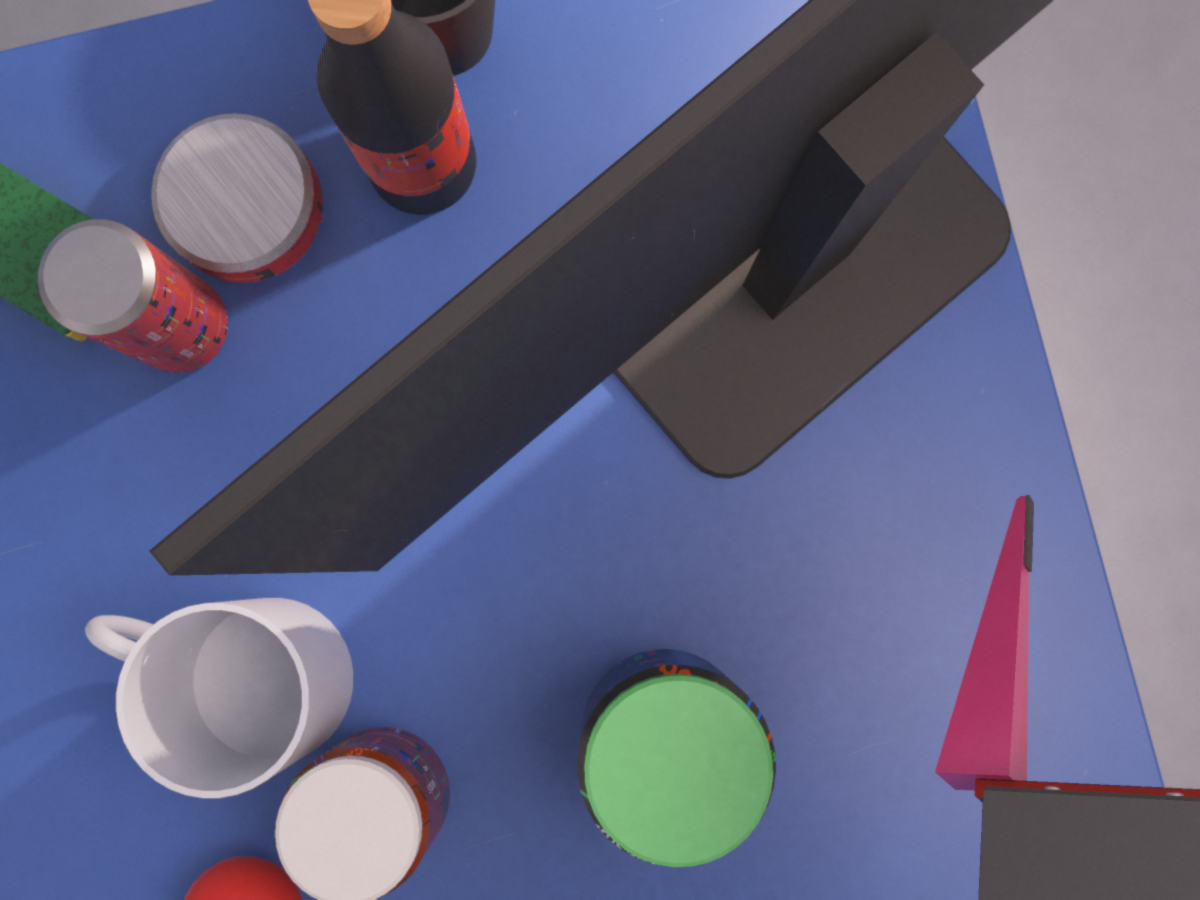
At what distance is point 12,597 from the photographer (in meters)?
0.758

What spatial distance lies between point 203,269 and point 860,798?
0.445 meters

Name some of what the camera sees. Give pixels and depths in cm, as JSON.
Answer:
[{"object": "can", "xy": [237, 198], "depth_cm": 74.0}, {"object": "monitor", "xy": [640, 264], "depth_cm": 46.8}]

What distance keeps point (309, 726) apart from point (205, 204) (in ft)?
0.916

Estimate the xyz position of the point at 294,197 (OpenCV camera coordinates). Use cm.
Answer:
(-15.9, -13.2, 74.0)

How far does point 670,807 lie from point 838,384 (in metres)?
0.260

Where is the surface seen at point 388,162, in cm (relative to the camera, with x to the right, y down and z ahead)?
(-10.1, -13.7, 67.4)

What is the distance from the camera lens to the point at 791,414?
0.756 meters

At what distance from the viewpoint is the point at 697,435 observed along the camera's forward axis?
755 mm

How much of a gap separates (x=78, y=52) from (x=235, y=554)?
502 mm

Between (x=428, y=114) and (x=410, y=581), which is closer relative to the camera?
(x=428, y=114)

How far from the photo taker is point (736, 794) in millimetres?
605

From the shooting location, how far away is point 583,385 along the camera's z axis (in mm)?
640

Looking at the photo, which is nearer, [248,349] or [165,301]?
[165,301]

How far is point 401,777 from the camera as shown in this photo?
650 millimetres

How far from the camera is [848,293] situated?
0.761 m

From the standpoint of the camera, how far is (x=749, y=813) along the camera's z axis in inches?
23.78

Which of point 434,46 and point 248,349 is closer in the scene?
point 434,46
